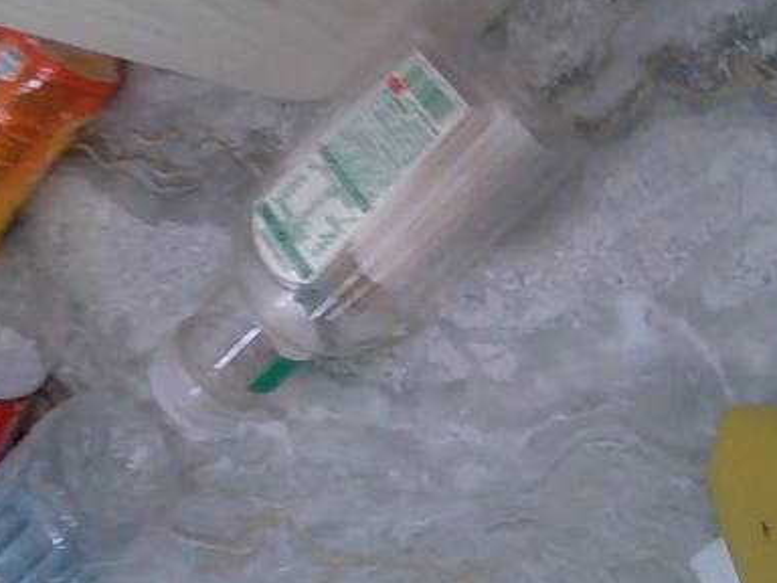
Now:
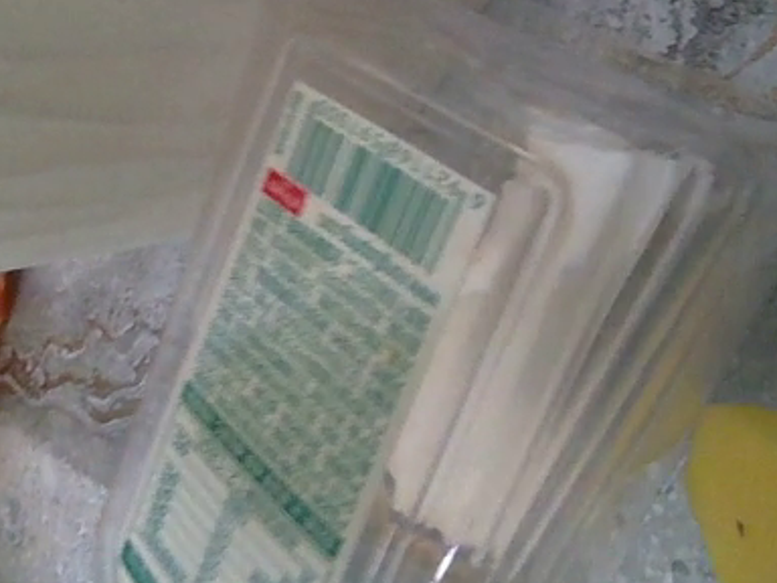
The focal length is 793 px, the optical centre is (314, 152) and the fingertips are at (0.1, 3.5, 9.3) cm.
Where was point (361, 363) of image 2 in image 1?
[404, 150]
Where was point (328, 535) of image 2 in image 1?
[367, 204]
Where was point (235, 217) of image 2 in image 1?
[369, 88]
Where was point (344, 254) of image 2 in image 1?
[411, 112]
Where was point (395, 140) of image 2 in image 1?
[444, 81]
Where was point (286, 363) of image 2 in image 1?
[373, 144]
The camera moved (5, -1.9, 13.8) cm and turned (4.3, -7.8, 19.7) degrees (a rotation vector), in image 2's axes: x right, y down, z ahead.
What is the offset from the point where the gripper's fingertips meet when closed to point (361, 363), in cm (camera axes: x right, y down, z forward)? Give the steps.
In image 1: (404, 150)
Lens distortion: small
Without the rotation = (404, 150) rotated by (-4.3, 7.8, -19.7) degrees = (518, 159)
Parallax in y = 159 - 363 = -204 px
Pixels from centre = 159 - 152 = 7 px
Depth = (focal length * move down - pixels from centre * move ahead) / parallax = (793 * (-1.9) - 7 * 13.8) / (-204) = (-1506.7 - 96.6) / (-204) = -1603.3 / (-204) = 7.9 cm
Right of the camera = (x - centre x) * depth / focal length = (361 - 314) * 7.9 / 793 = 0.5 cm
Down from the camera = (y - centre y) * depth / focal length = (363 - 152) * 7.9 / 793 = 2.1 cm
From the fingertips = (right, down, depth) - fingertips = (0.5, 2.1, 7.9) - (0.1, 3.5, 9.3) = (0.4, -1.4, -1.4) cm
Would closing now pinch that exact spot? no
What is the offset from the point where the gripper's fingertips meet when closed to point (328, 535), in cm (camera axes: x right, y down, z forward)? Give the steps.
In image 1: (367, 204)
Lens distortion: small
Without the rotation = (367, 204) rotated by (-4.3, 7.8, -19.7) degrees = (501, 224)
Parallax in y = 224 - 535 = -311 px
Pixels from centre = 224 - 152 = 72 px
Depth = (focal length * move down - pixels from centre * move ahead) / parallax = (793 * (-1.9) - 72 * 13.8) / (-311) = (-1506.7 - 993.6) / (-311) = -2500.3 / (-311) = 8.0 cm
Right of the camera = (x - centre x) * depth / focal length = (328 - 314) * 8.0 / 793 = 0.1 cm
Down from the camera = (y - centre y) * depth / focal length = (535 - 152) * 8.0 / 793 = 3.9 cm
From the fingertips = (right, down, depth) - fingertips = (0.1, 3.9, 8.0) - (0.1, 3.5, 9.3) = (0.0, 0.4, -1.3) cm
Would closing now pinch that exact spot? yes
